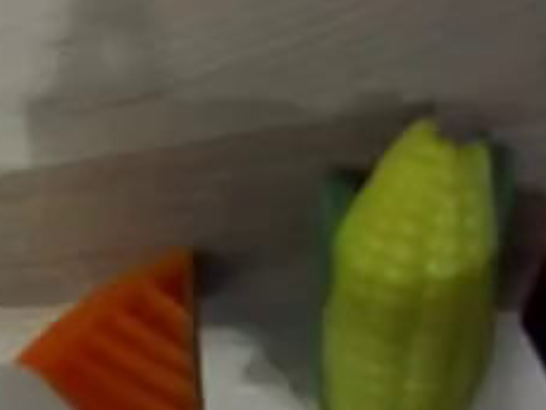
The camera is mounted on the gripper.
Pixel 349,351 and pixel 168,36 differ in depth, and the closer of them is pixel 168,36.
Pixel 308,39 and pixel 516,203 differ in depth, and the closer of them is pixel 308,39.
The vegetable at 416,294 and pixel 32,17 differ in depth, and the closer of them is pixel 32,17.
The distance from the camera to pixel 461,322 is 18.4 centimeters.
